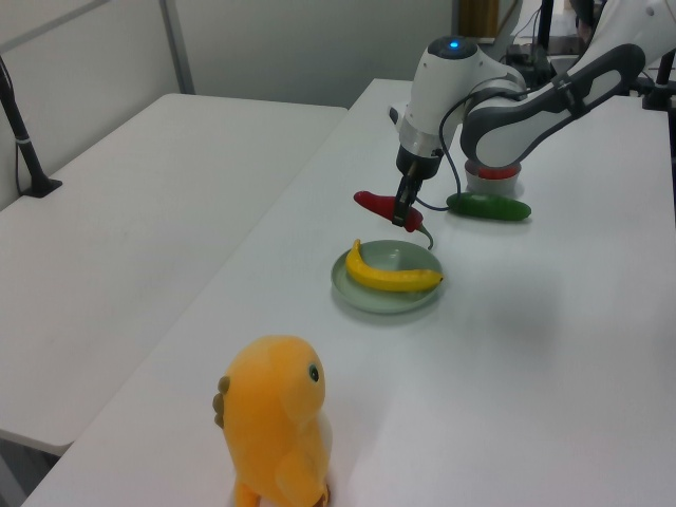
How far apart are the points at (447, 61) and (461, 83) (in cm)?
4.2
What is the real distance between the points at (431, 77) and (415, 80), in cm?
4.0
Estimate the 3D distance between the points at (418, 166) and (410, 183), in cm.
4.0
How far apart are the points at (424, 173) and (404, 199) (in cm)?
5.4
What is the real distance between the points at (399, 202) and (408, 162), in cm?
7.1
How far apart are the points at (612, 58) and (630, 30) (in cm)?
4.2
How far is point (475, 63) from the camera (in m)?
0.940
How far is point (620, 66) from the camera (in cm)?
83.9
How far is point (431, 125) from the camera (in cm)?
100.3
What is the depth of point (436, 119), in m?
0.996
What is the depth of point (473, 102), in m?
0.952
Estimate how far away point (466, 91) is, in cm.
96.8
